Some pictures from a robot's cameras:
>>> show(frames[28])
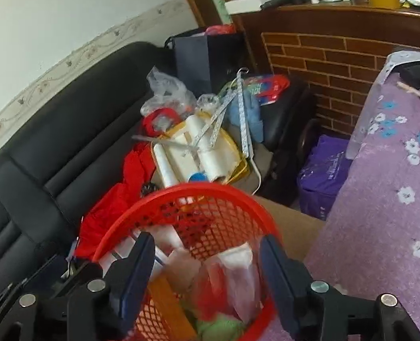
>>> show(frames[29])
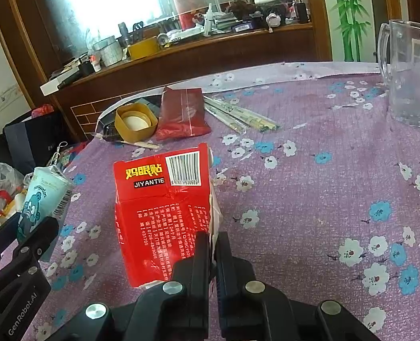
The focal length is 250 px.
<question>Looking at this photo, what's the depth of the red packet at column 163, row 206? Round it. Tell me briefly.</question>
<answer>Looks like 13 centimeters.</answer>
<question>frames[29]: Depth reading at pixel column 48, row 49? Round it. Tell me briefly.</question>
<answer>Approximately 96 centimeters.</answer>
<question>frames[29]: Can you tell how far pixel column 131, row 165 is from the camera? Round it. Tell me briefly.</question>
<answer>The camera is 14 centimeters from pixel column 131, row 165.</answer>
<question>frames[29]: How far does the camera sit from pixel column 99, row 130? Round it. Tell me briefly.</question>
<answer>Close to 50 centimeters.</answer>
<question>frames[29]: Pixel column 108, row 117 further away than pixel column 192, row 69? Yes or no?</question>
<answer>no</answer>
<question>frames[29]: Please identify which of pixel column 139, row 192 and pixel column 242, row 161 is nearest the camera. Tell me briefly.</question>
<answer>pixel column 139, row 192</answer>
